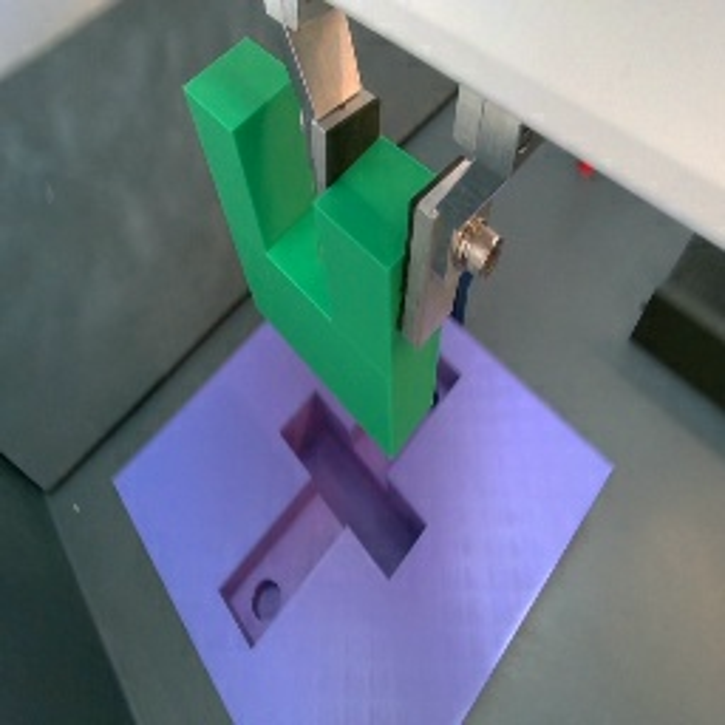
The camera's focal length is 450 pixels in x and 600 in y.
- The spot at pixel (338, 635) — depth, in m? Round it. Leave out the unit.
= 0.25
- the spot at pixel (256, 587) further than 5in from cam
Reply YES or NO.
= YES
